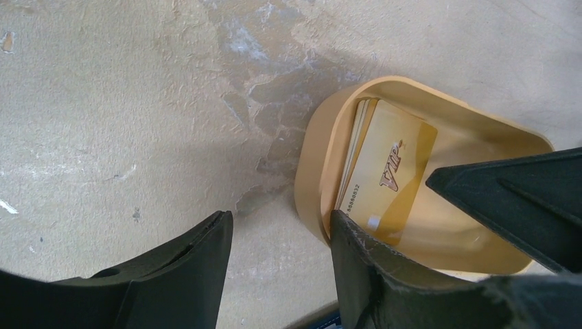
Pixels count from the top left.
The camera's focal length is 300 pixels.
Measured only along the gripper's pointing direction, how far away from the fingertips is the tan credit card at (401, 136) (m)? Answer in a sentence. Along the gripper's pointing direction, the tan credit card at (401, 136) lies ahead of the fingertips by 0.063 m.
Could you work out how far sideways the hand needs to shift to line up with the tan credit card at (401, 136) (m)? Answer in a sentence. To be in line with the tan credit card at (401, 136), the fingertips should slide 0.077 m to the right.
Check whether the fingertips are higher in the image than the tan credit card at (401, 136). No.
